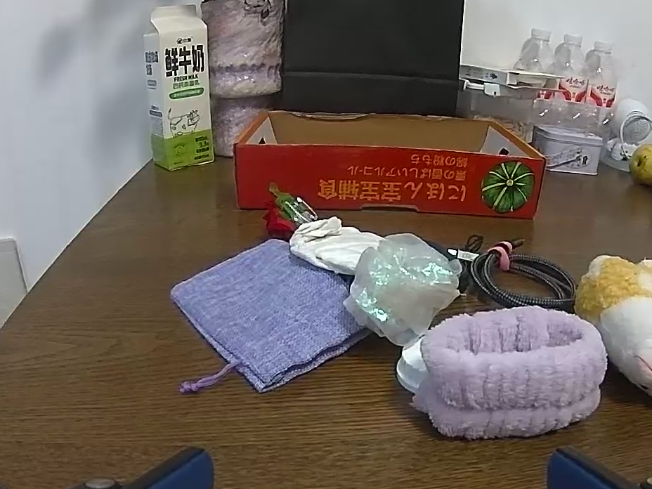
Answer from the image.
Poking the flat purple cloth pouch so it drifts away from the fluffy purple headband: left or right side, as the camera sees it? Answer in JSON.
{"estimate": "right"}

If the wrist rolled 180 degrees so the camera is upside down, would the fluffy purple headband show up to the right or left of the flat purple cloth pouch? Answer in JSON.
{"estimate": "left"}

